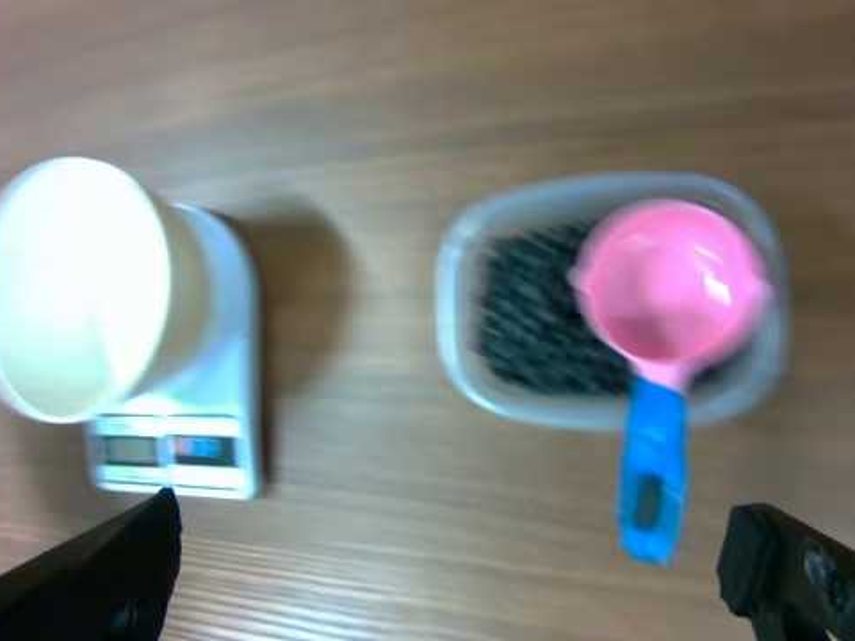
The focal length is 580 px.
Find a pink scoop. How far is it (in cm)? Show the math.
Location: (674, 291)
Endpoints: (607, 221), (733, 347)
Span in pixels = √((733 − 607)² + (347 − 221)²) = 178 px
Actual span ≈ 7.9 cm
Depth = focal length × actual span ÷ span in pixels = 580 × 7.9 ÷ 178 = 25.7 cm
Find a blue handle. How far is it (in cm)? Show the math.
Location: (654, 460)
Endpoints: (645, 559), (664, 388)
Span in pixels = √((664 − 645)² + (559 − 388)²) = 172 px
Actual span ≈ 8.1 cm
Depth = focal length × actual span ÷ span in pixels = 580 × 8.1 ÷ 172 = 27.3 cm
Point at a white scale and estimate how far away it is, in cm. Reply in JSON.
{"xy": [175, 438], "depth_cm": 42.9}
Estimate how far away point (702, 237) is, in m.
0.26
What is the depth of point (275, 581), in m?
0.42
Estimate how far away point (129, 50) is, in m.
0.49
